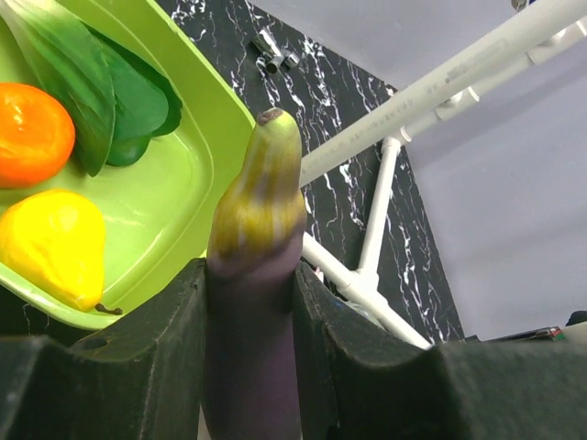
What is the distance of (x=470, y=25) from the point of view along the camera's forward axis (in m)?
0.82

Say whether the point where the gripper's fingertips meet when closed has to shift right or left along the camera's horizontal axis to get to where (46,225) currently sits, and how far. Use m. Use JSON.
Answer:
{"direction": "left", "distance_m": 0.141}

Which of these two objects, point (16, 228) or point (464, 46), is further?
point (464, 46)

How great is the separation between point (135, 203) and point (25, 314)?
0.13m

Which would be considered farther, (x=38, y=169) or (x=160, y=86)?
(x=160, y=86)

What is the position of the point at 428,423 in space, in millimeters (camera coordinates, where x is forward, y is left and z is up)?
(41, -14, -21)

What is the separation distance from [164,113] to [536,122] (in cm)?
67.8

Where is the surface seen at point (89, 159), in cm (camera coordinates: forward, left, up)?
(31.2, 16.9, 5.0)

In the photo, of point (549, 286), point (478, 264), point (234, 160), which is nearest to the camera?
point (234, 160)

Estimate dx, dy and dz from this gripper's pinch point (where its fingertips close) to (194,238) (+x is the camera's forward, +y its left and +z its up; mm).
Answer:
(206, 73, 2)

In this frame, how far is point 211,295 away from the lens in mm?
128

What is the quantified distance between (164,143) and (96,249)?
18.2 centimetres

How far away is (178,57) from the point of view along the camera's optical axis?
387mm

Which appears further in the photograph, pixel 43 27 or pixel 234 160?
pixel 234 160

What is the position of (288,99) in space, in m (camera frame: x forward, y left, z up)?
(0.620, 0.009, 0.187)

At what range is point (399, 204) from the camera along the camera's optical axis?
2.438 ft

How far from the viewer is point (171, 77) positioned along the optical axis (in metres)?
0.40

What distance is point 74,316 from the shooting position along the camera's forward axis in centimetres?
22.1

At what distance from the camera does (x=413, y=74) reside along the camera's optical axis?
92.2 cm

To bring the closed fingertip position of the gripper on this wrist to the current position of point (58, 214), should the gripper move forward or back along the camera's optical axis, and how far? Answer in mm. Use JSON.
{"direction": "forward", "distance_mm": 100}

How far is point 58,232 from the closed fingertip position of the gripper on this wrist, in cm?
16.5

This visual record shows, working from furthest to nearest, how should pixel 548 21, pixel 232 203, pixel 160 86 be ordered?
pixel 160 86 → pixel 548 21 → pixel 232 203

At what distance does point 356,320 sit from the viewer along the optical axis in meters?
0.09

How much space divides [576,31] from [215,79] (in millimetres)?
502

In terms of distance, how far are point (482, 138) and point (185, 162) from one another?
0.62 m

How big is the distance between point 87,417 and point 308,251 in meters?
0.44

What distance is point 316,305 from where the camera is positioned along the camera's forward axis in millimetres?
100
